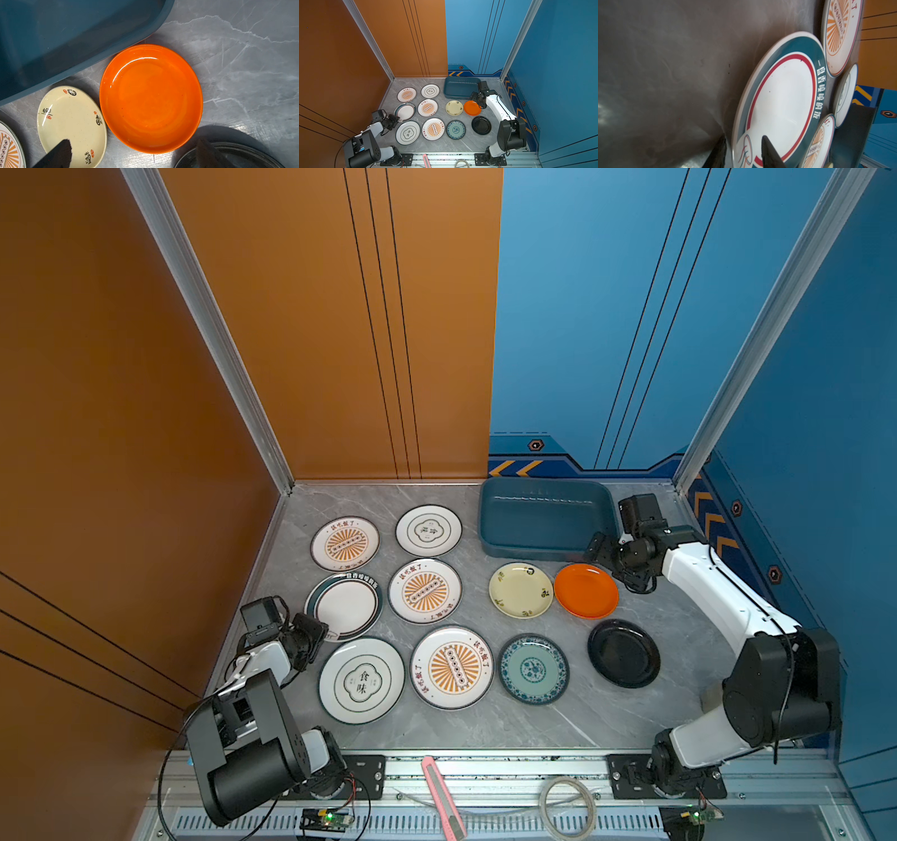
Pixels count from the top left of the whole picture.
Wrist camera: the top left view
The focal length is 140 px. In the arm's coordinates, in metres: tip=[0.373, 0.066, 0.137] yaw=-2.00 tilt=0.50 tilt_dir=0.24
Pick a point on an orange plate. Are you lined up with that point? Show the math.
Orange plate: pixel (150, 98)
Where the gripper would land: (157, 96)
Gap right in the image ≈ -0.011 m
Gap up in the image ≈ -0.003 m
Image right, in the arm's axes = (cos(yaw), sin(yaw)) = (cos(-2.00), sin(-2.00)) = (-0.416, -0.909)
Image up, in the arm's axes = (-sin(yaw), cos(yaw)) = (0.909, -0.416)
Move = gap right * image right + gap up * image up = -0.011 * (-0.416, -0.909) + (-0.003) * (0.909, -0.416) = (0.002, 0.011) m
New position = tip + move = (0.373, 0.066) + (0.002, 0.011) = (0.375, 0.077) m
Length of the move = sqrt(0.002^2 + 0.011^2) = 0.011 m
Lined up (within 0.02 m)? 0.011 < 0.02, so yes
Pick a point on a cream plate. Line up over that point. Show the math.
Cream plate: pixel (70, 129)
Where the gripper would land: (157, 96)
Gap right in the image ≈ -0.167 m
Gap up in the image ≈ -0.074 m
Image right, in the arm's axes = (cos(yaw), sin(yaw)) = (cos(-2.00), sin(-2.00)) = (-0.416, -0.909)
Image up, in the arm's axes = (-sin(yaw), cos(yaw)) = (0.909, -0.416)
Move = gap right * image right + gap up * image up = -0.167 * (-0.416, -0.909) + (-0.074) * (0.909, -0.416) = (0.002, 0.183) m
New position = tip + move = (0.373, 0.066) + (0.002, 0.183) = (0.375, 0.249) m
Length of the move = sqrt(0.002^2 + 0.183^2) = 0.183 m
Lined up before the move (within 0.02 m)? 0.183 >= 0.02, so no
